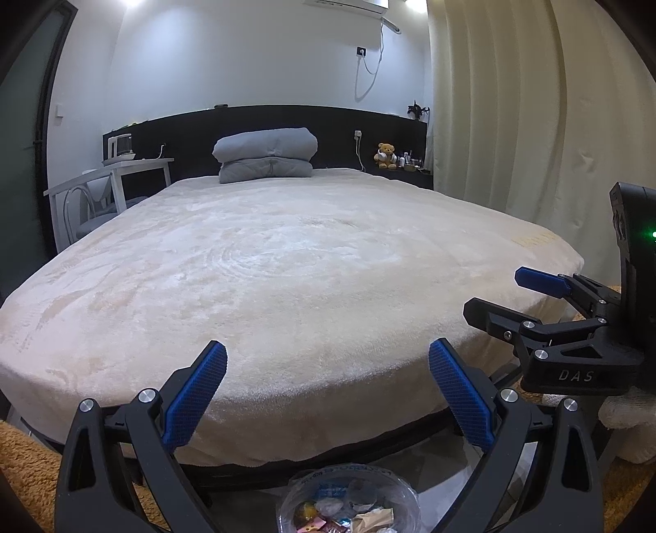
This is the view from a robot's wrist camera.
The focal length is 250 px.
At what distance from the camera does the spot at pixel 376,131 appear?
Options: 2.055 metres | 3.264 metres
2.055 metres
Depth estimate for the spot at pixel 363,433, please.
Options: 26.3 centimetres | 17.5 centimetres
26.3 centimetres
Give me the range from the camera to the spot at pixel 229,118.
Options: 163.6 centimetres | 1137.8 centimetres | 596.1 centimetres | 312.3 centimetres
163.6 centimetres
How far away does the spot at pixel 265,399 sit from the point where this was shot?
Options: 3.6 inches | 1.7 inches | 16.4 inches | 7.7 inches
7.7 inches
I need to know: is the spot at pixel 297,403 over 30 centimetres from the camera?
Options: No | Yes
No
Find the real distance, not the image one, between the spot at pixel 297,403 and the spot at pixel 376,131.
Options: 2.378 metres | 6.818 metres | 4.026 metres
2.378 metres
